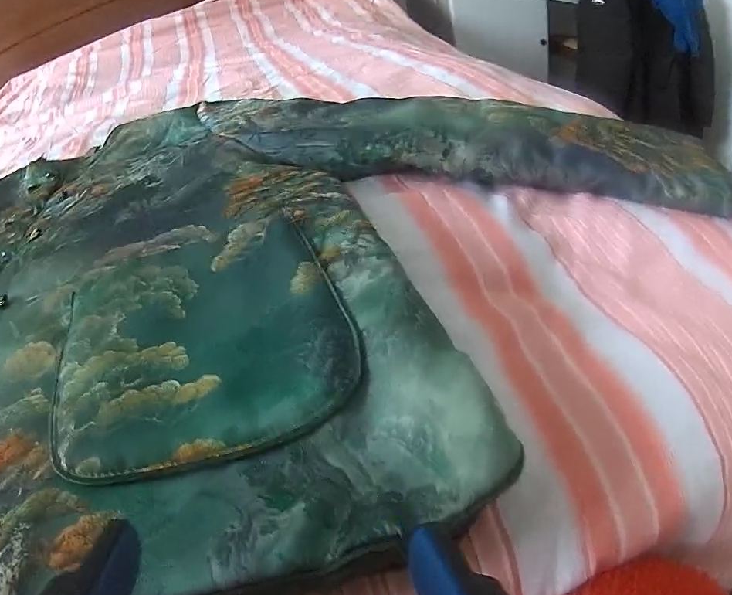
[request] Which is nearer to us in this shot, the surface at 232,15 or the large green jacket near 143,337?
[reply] the large green jacket near 143,337
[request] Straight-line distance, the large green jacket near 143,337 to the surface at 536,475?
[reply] ~19.0 centimeters
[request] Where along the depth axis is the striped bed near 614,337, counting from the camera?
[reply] ~23.3 centimeters
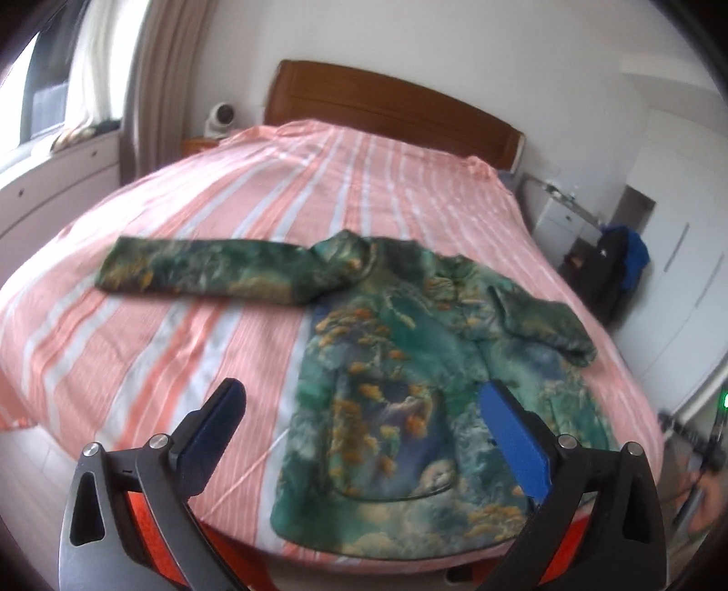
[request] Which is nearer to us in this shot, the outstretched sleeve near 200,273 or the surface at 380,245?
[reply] the outstretched sleeve near 200,273
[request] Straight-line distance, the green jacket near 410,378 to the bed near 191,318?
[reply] ~30.5 centimeters
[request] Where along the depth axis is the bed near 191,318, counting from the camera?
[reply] ~33.6 centimeters
